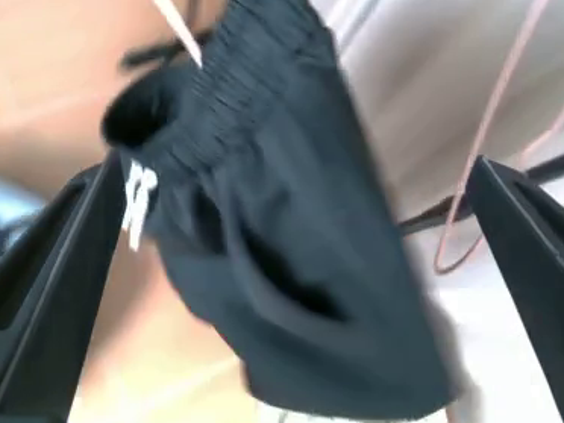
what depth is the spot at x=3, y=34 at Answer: 1.32 meters
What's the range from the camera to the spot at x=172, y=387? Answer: 1.25 meters
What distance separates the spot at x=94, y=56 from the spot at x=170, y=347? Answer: 0.84 meters
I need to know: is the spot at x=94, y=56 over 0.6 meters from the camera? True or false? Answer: true
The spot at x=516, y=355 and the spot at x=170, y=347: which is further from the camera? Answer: the spot at x=170, y=347
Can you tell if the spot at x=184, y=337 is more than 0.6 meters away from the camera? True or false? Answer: true
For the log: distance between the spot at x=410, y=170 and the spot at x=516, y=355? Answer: 0.49 meters
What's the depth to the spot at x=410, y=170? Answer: 1.29 meters
